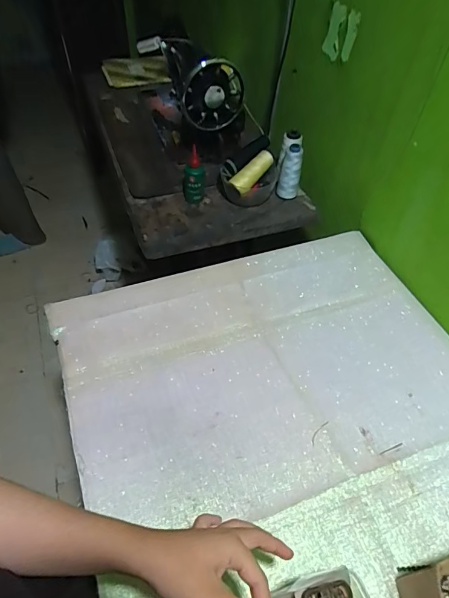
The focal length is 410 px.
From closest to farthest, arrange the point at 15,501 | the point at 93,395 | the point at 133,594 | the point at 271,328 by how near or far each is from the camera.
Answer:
the point at 15,501 → the point at 133,594 → the point at 93,395 → the point at 271,328

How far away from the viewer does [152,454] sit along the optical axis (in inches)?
20.89

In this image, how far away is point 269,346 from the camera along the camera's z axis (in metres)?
0.653

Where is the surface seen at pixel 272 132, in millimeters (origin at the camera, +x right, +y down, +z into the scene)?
(110, -386, 969)

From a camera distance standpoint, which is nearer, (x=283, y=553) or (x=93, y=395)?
(x=283, y=553)

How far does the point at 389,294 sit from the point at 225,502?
44.6 centimetres

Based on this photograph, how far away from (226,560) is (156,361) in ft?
1.133

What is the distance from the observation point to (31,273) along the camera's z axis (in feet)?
5.624

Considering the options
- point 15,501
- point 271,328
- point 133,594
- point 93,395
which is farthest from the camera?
point 271,328

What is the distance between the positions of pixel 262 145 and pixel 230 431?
0.599m

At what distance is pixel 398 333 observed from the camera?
0.665 meters

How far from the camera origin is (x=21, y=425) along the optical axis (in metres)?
1.272

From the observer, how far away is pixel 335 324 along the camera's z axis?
680 millimetres

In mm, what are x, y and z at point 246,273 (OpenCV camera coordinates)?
(40, -46, 738)

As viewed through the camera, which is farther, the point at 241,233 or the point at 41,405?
the point at 41,405

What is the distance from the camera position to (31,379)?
139.8cm

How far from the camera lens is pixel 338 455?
0.536 meters

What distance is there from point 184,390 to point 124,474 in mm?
143

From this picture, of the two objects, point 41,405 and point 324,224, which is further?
point 41,405

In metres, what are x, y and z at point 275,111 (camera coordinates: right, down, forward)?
(0.113, -0.419, 0.939)

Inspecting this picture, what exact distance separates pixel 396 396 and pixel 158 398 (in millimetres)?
346

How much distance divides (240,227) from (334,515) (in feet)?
1.796

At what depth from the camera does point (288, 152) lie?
2.718 feet
